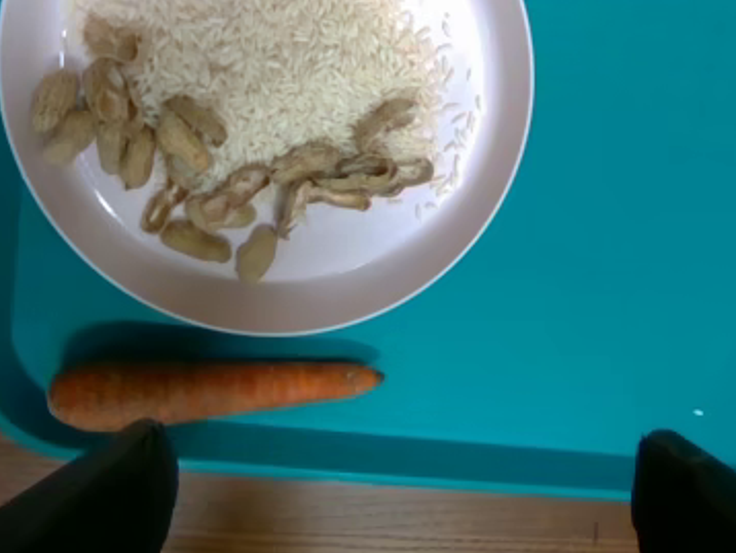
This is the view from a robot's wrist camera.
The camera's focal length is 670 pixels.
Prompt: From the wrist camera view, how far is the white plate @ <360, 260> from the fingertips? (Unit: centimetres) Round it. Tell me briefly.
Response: 18 centimetres away.

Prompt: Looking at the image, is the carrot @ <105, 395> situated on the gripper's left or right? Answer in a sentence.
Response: For the carrot @ <105, 395>, it's left.

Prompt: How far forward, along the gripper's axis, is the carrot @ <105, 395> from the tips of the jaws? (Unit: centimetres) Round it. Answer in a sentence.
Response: I'd say 13 centimetres.

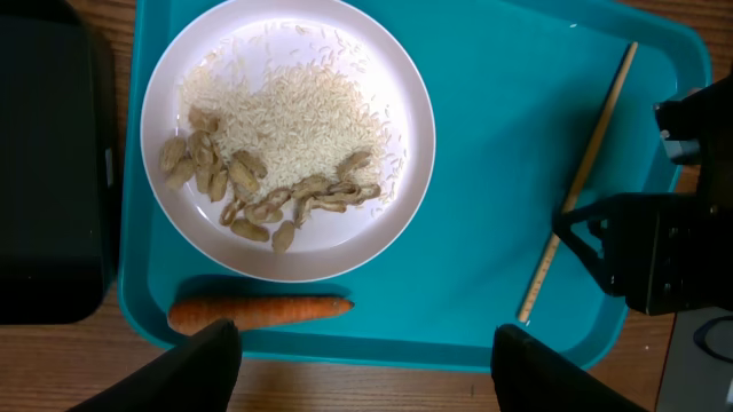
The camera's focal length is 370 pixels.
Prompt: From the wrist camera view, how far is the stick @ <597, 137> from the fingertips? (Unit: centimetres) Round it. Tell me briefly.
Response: 29 centimetres away.

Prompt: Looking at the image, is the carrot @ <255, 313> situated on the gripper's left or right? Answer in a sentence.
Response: For the carrot @ <255, 313>, it's left.

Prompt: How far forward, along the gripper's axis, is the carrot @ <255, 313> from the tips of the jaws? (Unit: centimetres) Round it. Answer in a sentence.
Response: I'd say 13 centimetres.

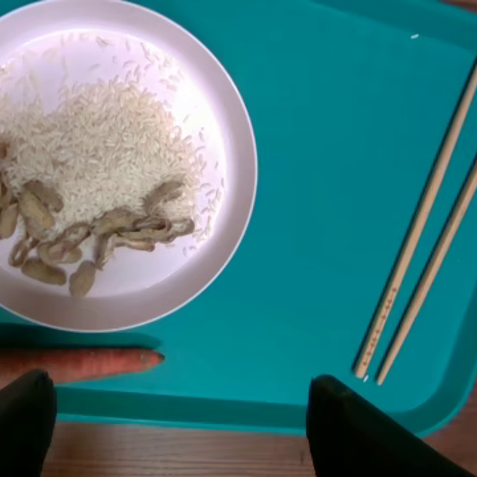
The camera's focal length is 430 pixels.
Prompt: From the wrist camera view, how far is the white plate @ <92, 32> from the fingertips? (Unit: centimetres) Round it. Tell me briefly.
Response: 21 centimetres away.

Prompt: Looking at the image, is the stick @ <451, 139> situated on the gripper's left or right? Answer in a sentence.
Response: For the stick @ <451, 139>, it's right.

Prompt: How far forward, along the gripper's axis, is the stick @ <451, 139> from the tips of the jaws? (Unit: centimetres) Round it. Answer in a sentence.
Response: I'd say 22 centimetres.

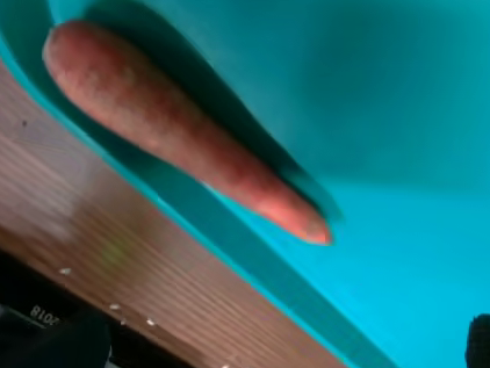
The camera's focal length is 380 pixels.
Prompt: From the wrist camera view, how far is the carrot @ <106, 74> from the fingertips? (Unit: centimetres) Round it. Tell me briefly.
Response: 10 centimetres away.

